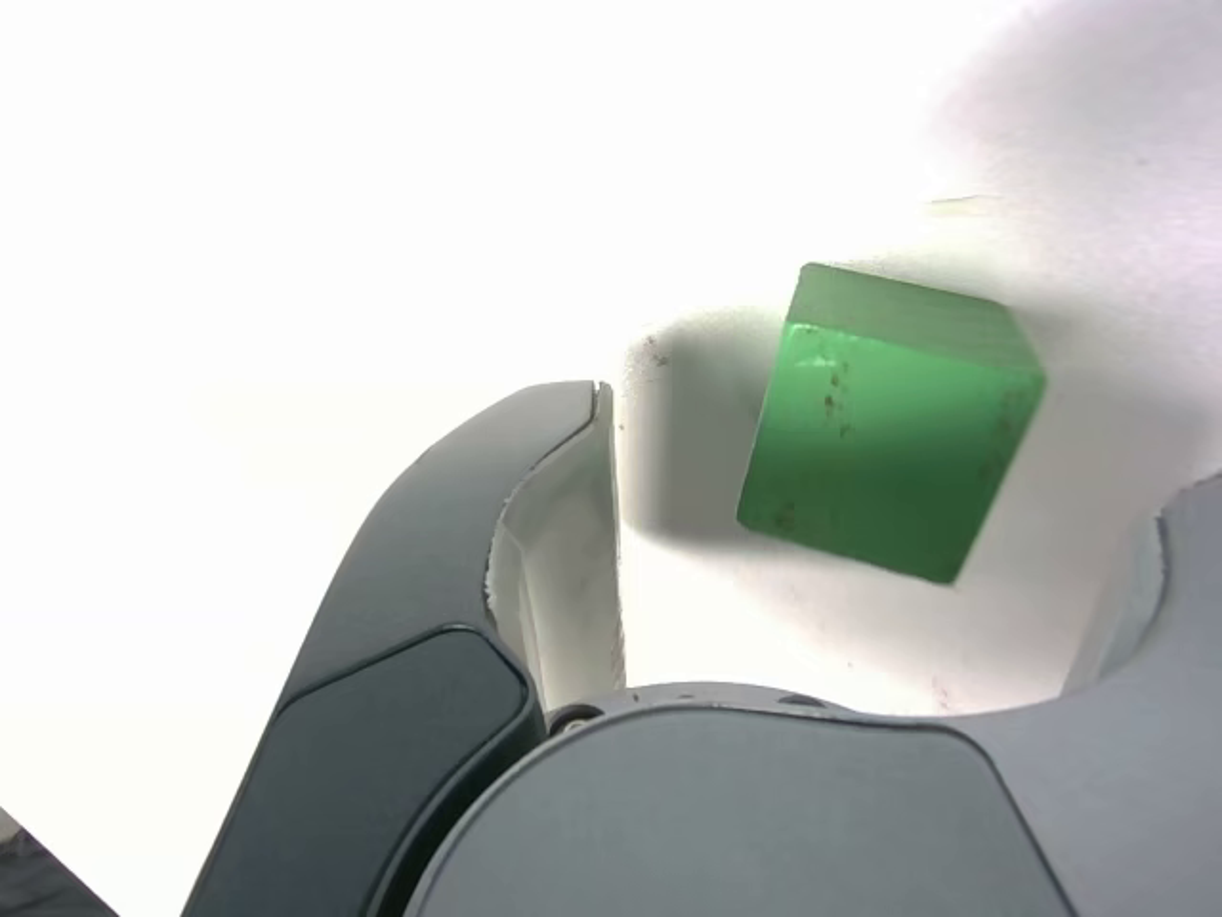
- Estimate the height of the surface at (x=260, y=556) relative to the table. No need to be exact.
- 0 millimeters.
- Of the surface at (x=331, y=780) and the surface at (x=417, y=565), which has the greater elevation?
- The surface at (x=331, y=780).
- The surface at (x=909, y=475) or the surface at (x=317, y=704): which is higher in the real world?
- The surface at (x=317, y=704).
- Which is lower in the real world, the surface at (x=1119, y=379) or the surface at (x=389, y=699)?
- The surface at (x=1119, y=379).
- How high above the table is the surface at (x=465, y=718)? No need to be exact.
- 115 millimeters.
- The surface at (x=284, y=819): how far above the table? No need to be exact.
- 127 millimeters.
